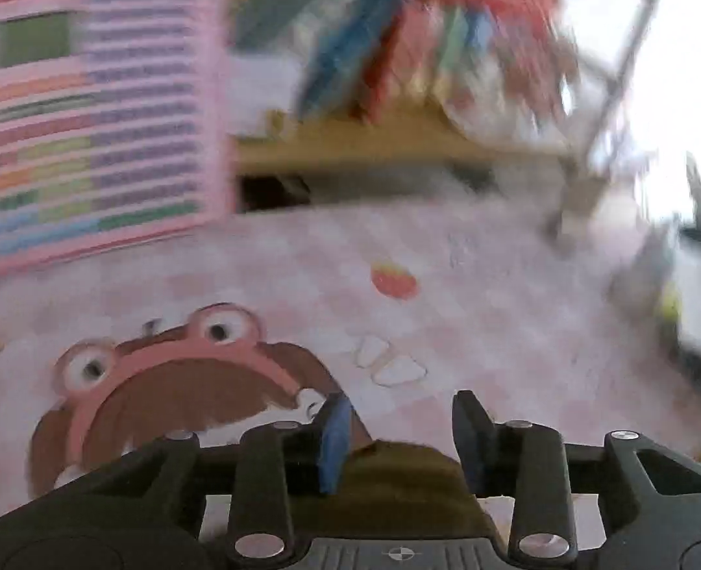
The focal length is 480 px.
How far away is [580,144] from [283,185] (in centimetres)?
40.2

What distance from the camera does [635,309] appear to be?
1.340 feet

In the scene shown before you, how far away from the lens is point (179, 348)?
0.944 ft

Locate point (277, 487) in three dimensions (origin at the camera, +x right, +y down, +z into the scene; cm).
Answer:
(-1.3, 3.4, 7.6)

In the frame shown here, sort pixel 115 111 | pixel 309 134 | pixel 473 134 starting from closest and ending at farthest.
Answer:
pixel 115 111
pixel 309 134
pixel 473 134

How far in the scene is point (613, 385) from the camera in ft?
1.068

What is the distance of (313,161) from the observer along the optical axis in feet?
1.435

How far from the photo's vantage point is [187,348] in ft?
0.948

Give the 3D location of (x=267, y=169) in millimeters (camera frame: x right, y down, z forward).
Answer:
(-76, -103, 421)

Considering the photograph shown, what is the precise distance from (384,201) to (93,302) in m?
0.283

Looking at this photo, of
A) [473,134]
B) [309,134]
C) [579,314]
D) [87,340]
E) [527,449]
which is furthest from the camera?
[473,134]

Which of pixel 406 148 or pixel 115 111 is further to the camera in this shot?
pixel 406 148

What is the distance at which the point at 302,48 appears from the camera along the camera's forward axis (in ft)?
1.396

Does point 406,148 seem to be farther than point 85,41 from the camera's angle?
Yes

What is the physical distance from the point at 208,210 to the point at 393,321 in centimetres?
17.3

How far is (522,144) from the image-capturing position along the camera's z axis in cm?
56.7

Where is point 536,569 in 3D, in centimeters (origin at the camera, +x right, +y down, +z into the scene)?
(2.4, 3.8, 5.3)

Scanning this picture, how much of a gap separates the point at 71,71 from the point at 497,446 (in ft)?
1.198

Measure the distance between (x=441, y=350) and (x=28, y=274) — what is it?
30.8cm

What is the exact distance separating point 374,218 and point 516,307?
0.150m

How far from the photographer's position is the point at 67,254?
0.324m

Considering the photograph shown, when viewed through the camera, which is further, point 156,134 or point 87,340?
point 156,134

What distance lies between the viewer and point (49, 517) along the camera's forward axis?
61 millimetres
